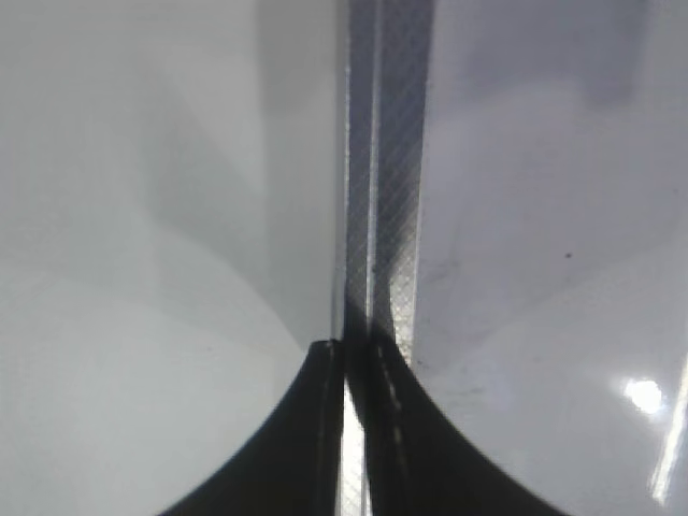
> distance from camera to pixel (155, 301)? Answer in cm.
That's 12.2cm.
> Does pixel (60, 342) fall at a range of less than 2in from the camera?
No
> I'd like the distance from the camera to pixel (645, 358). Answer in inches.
That's 5.3in.
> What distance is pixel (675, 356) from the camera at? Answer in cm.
13.5cm from the camera.
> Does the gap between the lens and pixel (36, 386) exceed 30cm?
No
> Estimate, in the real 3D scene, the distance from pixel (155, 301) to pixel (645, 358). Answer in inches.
They're about 4.8in apart.
